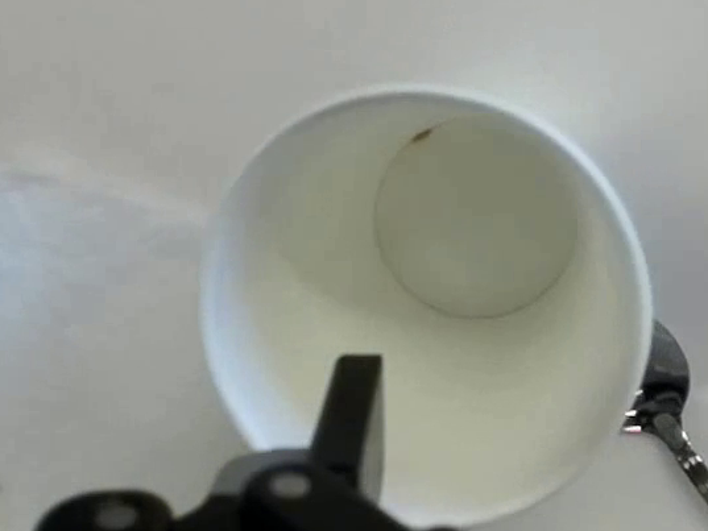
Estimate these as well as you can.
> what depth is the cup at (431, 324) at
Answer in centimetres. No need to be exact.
Looks like 30 centimetres.
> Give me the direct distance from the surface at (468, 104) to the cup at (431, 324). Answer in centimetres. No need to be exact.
Roughly 13 centimetres in a straight line.
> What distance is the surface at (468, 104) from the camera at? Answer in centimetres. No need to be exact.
Around 18 centimetres.
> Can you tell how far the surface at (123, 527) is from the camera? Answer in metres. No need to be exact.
0.11 metres or so.
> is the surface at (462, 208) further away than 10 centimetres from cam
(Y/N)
Y
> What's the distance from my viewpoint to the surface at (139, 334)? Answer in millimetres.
Roughly 328 millimetres from the viewpoint.
